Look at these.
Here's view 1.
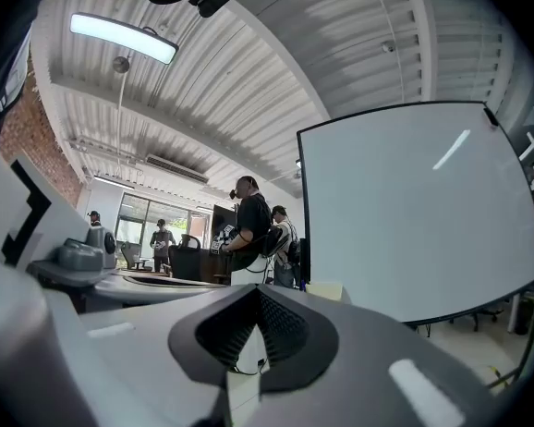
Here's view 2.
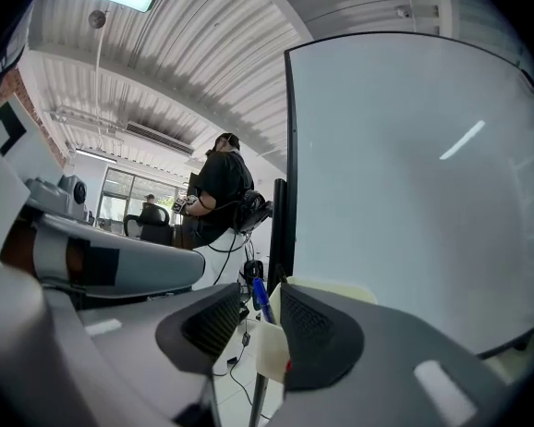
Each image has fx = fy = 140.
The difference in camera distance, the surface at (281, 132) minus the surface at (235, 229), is 1.64 m.
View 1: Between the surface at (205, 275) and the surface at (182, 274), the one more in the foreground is the surface at (182, 274).
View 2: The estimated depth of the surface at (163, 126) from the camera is 2.05 m.
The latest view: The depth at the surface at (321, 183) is 0.22 m.
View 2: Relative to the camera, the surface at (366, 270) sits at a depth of 0.17 m.
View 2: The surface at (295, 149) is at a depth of 0.26 m.
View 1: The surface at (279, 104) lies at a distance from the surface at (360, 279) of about 2.07 m.
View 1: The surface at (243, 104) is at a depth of 1.59 m.
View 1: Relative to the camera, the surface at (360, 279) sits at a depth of 0.40 m.
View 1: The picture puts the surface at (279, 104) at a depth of 1.61 m.
